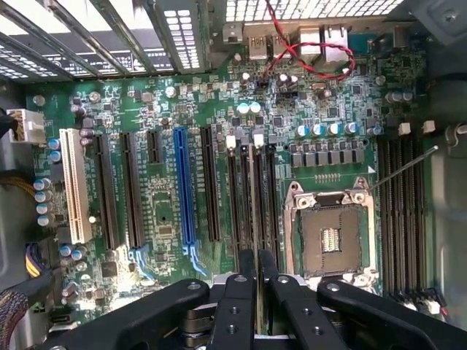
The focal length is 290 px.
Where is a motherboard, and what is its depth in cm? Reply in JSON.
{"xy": [172, 174], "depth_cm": 23.1}
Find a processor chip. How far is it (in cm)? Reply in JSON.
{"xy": [331, 237], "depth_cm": 24.0}
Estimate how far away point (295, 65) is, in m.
0.230
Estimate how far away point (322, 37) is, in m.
0.204
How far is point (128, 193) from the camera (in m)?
0.221
